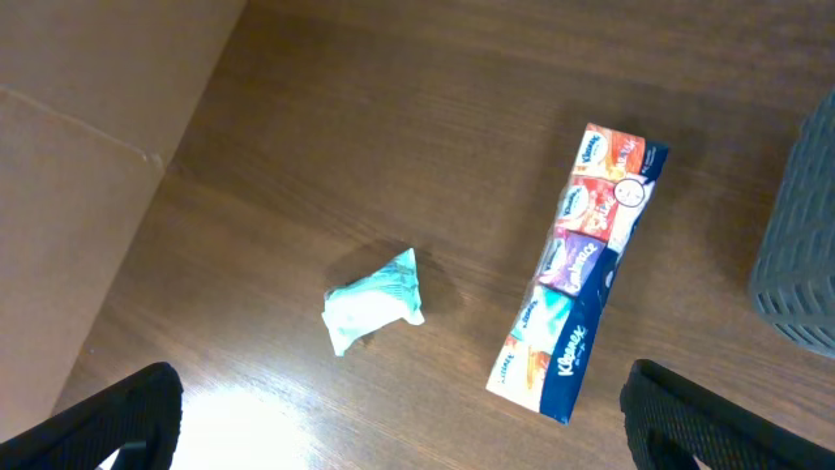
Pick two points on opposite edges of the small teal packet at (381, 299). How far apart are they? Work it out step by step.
Physical size ≈ 10.7 cm
Endpoints: (325, 322), (417, 285)
Size in the image = √((417 − 325)² + (322 − 285)²) = 99 px
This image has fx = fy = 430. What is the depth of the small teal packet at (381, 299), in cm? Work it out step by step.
Depth = focal length × physical size ÷ size in the image = 430 × 10.7 ÷ 99 = 46.5 cm
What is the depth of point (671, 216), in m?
0.415
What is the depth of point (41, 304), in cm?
51.9
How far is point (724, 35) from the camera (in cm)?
43.8
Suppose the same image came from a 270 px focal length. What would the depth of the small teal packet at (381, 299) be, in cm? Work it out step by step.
Depth = focal length × physical size ÷ size in the image = 270 × 10.7 ÷ 99 = 29.2 cm
